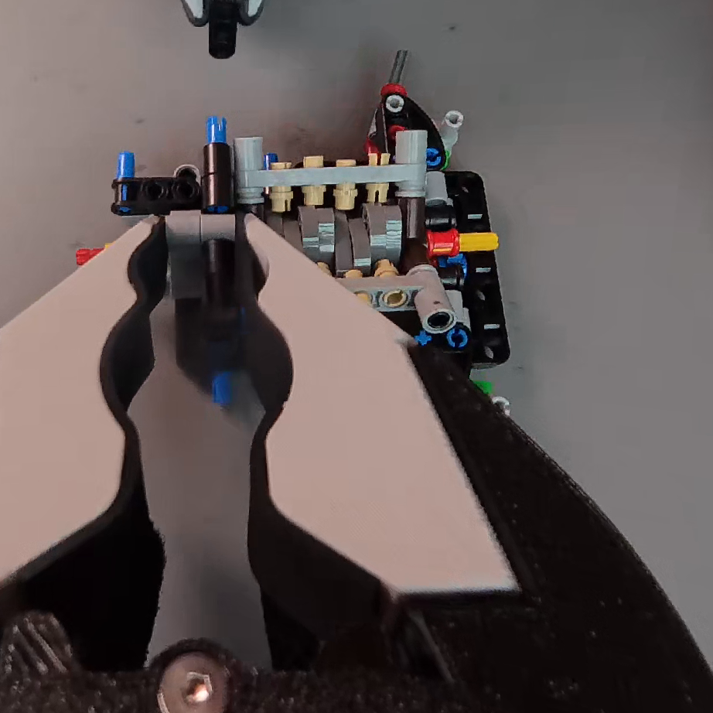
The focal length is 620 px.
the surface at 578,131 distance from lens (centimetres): 21
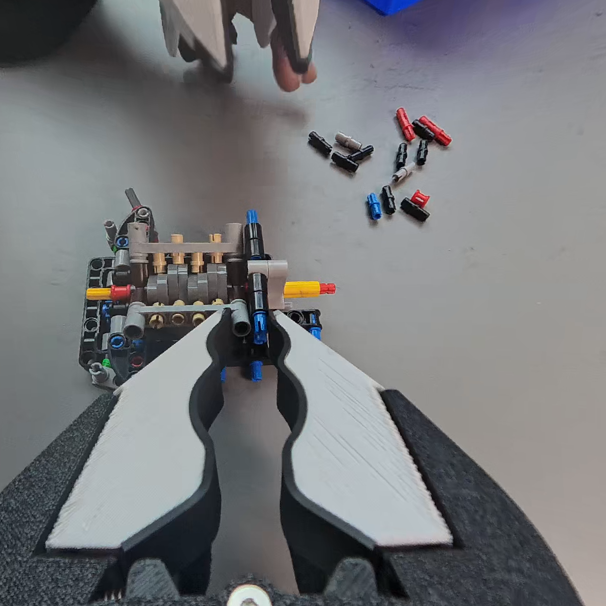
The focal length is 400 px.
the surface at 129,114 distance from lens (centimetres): 25
